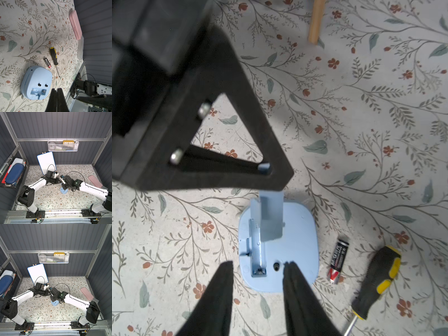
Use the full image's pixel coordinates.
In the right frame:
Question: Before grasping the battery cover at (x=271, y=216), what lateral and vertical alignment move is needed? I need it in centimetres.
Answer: 0.6 cm to the right, 0.9 cm up

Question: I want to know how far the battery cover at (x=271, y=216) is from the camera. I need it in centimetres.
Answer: Around 11.7 cm

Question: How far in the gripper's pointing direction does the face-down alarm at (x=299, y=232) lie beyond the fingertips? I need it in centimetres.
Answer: Around 9.4 cm

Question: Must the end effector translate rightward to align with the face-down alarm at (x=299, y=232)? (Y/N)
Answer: Y

